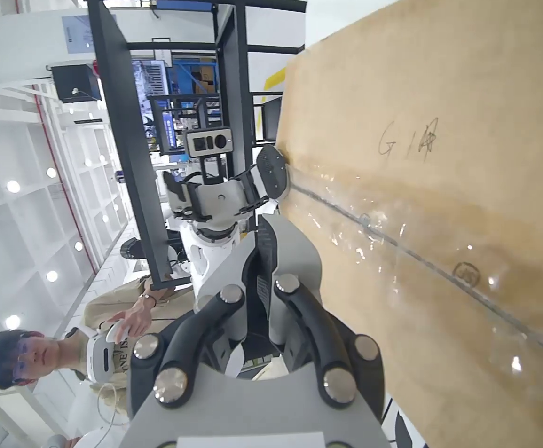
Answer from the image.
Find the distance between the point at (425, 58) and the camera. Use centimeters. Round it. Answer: 9 cm
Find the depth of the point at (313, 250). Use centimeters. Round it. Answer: 10 cm
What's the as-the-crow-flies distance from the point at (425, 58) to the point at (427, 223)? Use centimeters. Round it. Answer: 7 cm
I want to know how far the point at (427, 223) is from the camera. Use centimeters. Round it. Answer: 10 cm
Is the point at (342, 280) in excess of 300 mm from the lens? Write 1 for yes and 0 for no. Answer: 0
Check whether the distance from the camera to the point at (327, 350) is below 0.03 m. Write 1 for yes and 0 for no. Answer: 0
